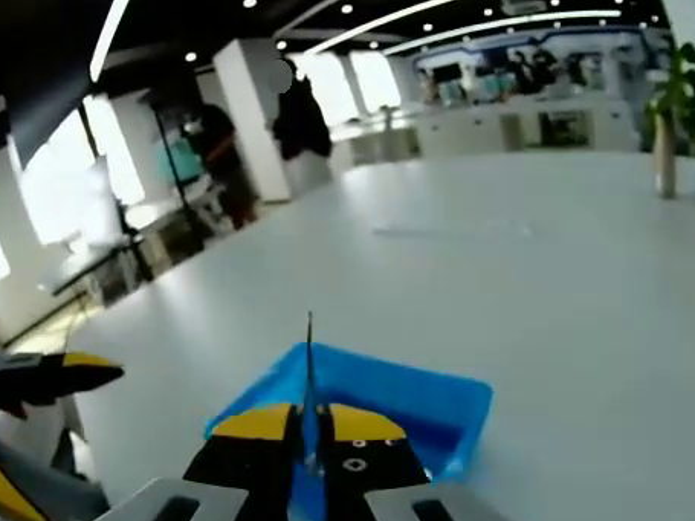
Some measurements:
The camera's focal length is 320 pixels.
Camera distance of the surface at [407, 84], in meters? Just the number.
5.173
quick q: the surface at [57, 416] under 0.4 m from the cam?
No.
